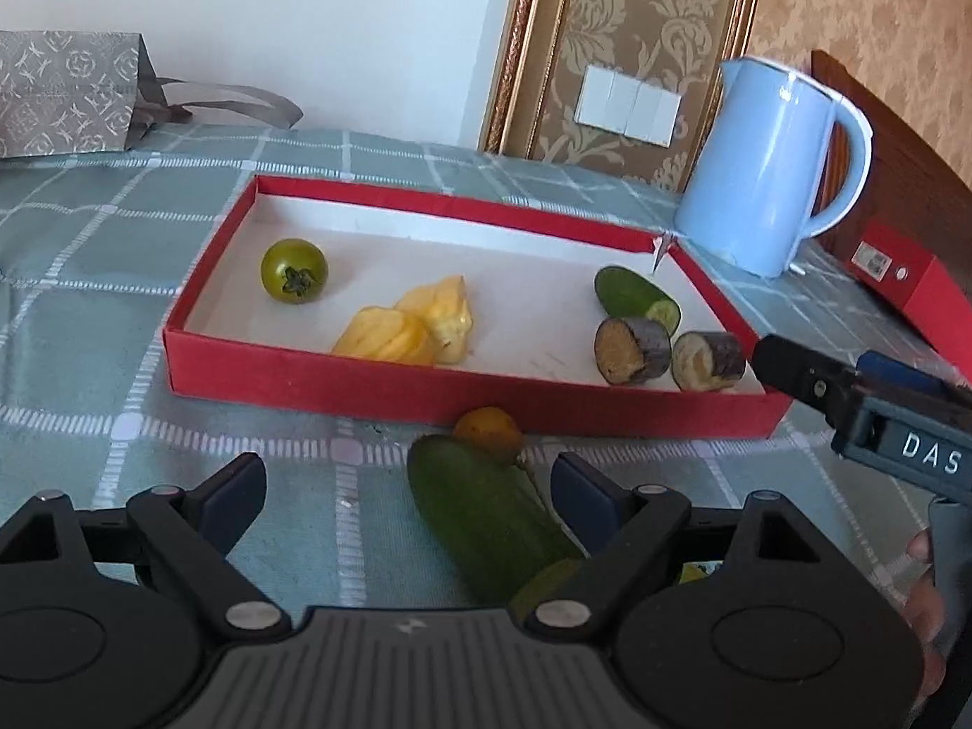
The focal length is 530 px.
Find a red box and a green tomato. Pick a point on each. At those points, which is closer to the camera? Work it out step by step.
Red box: pixel (205, 365), depth ~ 19.4 cm
Green tomato: pixel (295, 270), depth ~ 25.4 cm
Comparison: 19.4 < 25.4
Closer: red box
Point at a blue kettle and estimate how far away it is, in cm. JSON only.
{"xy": [746, 206], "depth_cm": 46.7}
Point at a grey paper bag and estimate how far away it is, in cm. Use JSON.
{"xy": [37, 92], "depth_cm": 37.2}
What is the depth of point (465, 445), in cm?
18.5
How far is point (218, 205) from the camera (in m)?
0.370
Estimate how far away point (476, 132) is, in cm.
70.4
